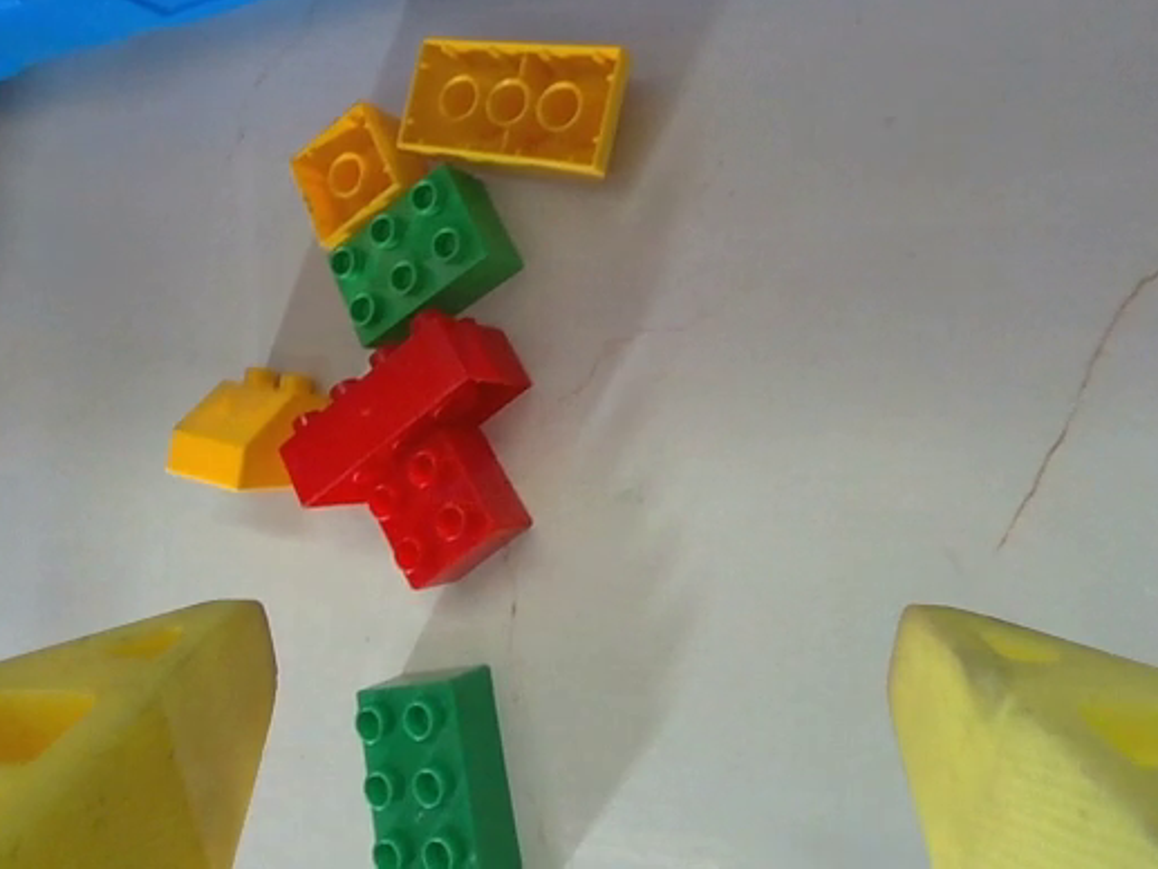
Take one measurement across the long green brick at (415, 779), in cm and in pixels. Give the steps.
Real size ≈ 3.6 cm
Opposite edges: (366, 788), (506, 765)
Size in pixels = √((506 - 366)² + (788 - 765)²) = 142 px
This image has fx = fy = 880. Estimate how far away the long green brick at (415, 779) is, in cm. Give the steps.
Depth = focal length × real size / size in pixels = 880 × 3.6 / 142 = 22.3 cm
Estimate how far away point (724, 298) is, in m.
0.22
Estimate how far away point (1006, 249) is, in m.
0.19
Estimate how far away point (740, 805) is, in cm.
20.5
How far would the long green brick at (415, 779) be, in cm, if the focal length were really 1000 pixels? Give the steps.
Depth = focal length × real size / size in pixels = 1000 × 3.6 / 142 = 25.4 cm
